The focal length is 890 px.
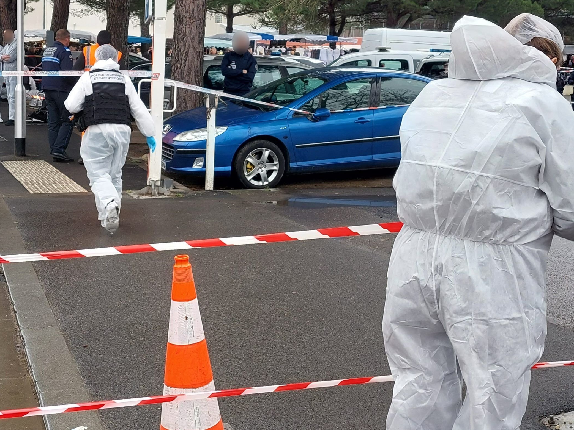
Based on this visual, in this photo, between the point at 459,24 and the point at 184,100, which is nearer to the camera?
the point at 459,24

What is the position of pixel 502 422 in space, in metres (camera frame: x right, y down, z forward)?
(0.69, 0.66, 2.89)

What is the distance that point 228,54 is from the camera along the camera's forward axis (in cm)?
1305

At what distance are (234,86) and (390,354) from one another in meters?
10.4

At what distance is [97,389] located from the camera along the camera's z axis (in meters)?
4.47

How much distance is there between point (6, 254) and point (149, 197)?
8.90 ft

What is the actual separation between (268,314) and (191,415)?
7.18ft

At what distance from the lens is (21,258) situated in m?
3.74

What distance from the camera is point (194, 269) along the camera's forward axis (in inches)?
264

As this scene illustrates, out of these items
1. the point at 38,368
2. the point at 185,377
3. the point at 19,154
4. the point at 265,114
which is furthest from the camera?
the point at 19,154

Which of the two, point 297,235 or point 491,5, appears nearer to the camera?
point 297,235

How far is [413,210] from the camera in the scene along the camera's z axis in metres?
2.97

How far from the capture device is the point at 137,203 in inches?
373

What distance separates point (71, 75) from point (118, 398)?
891 cm

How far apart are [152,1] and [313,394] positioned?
23.0 ft

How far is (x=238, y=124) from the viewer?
10826 millimetres

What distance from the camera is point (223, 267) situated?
6.86 m

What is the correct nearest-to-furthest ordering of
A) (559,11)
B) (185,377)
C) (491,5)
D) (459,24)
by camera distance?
(459,24), (185,377), (491,5), (559,11)

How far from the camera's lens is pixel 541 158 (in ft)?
9.30

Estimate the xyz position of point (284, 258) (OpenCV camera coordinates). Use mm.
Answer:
(-19, 349, 7208)

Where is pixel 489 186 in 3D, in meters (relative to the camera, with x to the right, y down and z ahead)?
(0.64, -0.09, 2.80)

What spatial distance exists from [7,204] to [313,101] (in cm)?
403

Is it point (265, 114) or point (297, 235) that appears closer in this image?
point (297, 235)
